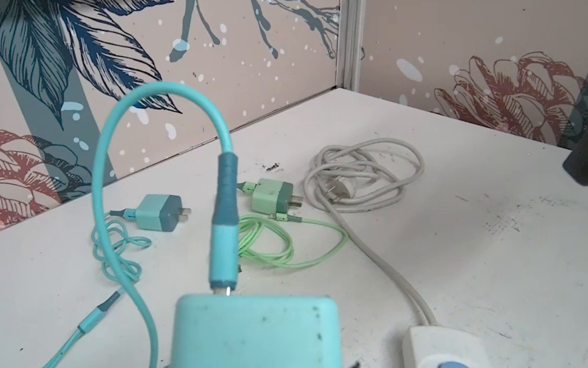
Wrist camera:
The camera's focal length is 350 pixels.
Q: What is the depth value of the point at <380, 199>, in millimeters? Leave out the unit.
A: 469
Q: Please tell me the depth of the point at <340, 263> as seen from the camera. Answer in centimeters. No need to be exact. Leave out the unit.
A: 37
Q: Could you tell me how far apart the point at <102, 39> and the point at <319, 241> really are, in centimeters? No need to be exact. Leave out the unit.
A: 40
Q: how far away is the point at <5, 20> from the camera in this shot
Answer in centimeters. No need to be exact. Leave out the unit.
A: 39
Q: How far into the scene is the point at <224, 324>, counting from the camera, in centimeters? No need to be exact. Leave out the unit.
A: 8
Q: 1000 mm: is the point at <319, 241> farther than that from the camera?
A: No.
